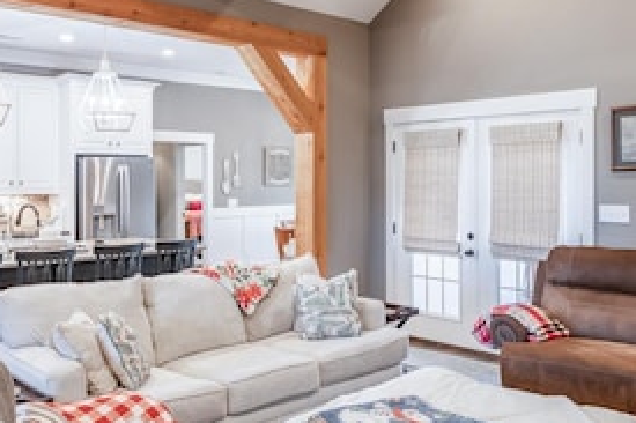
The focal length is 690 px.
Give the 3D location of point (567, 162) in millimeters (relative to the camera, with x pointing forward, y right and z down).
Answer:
(5364, 1957, -375)

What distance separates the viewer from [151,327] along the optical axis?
13.1 feet

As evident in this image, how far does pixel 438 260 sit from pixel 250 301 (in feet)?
7.82

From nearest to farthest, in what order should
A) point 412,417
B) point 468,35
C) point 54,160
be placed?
point 412,417 < point 468,35 < point 54,160

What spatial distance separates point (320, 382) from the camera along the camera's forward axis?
4077mm

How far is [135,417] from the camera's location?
9.80 ft

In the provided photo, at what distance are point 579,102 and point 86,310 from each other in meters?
3.86

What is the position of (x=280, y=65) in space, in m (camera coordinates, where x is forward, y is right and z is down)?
(6.01, -0.32, -1.26)

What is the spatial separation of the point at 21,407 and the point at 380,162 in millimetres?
4454

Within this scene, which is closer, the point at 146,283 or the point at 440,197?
the point at 146,283

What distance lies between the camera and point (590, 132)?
522cm

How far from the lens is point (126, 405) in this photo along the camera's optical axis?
3.00 metres

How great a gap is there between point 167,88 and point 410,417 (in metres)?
6.82

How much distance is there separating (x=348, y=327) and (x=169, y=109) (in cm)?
526

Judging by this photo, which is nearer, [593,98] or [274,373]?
[274,373]

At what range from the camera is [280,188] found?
33.1 feet

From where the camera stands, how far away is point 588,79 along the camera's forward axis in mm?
5231

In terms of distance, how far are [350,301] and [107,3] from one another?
266 cm

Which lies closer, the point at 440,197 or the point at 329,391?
the point at 329,391

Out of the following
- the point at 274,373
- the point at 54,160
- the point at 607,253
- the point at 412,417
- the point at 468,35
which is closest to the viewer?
the point at 412,417

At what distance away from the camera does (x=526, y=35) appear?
18.4ft

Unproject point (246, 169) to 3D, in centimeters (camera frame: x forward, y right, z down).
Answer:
(968, -100, -57)

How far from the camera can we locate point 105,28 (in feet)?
22.0
